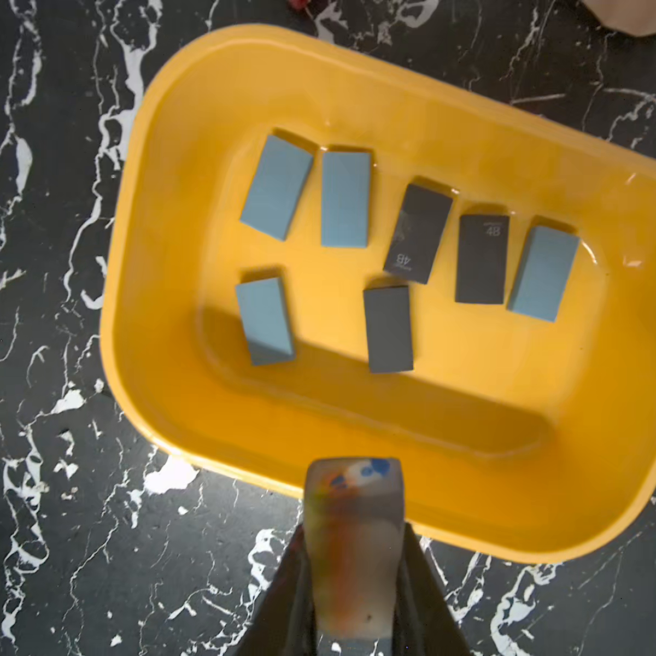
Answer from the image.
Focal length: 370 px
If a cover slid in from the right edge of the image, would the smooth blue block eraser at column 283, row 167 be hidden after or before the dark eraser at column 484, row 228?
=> after
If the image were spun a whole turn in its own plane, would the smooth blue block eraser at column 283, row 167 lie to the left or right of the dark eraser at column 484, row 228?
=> left
